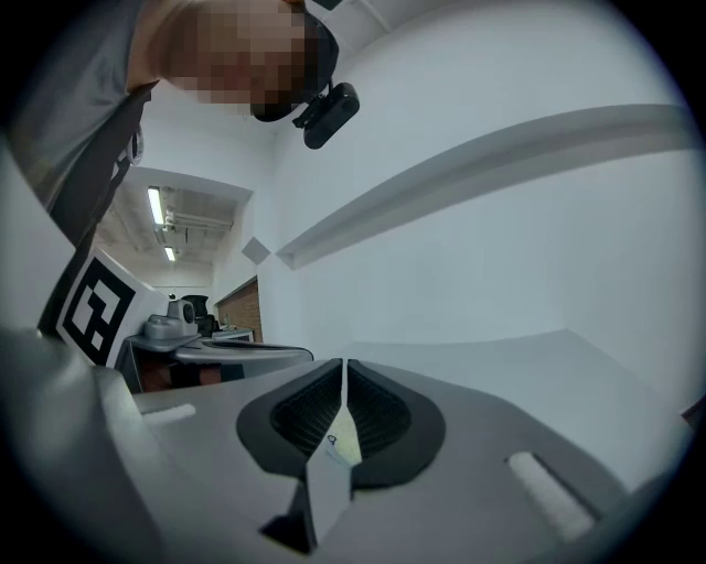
Prompt: Point [324, 316] — depth? In mm, please. Leave out the unit.
Response: 1156

Prompt: Point [335, 223] — depth? In mm, please. Leave out the unit.
Response: 1002

Prompt: Point [199, 225] — depth? In mm, please. Leave out the unit.
Response: 2590

Prompt: Point [318, 212] — depth? In mm, please. Leave out the unit.
Response: 965

Prompt: Point [299, 201] — depth? In mm, please. Leave out the unit.
Response: 1115

Prompt: Point [253, 188] — depth? In mm, please. Leave out the unit.
Response: 1366

